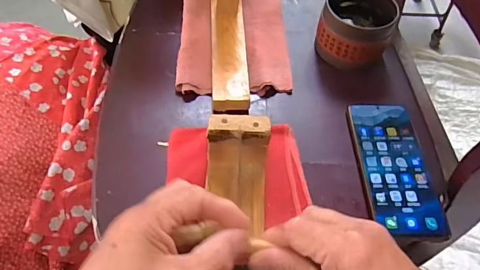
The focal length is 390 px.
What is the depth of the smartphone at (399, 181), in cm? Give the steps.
Edge pixels: (367, 104), (417, 240)
Real size across the line of sight ≈ 16.0 cm
Size in pixels = √((417 - 367)² + (240 - 104)²) = 145 px
Distance from the camera = focal length × real size / size in pixels = 390 × 16.0 / 145 = 43.0 cm
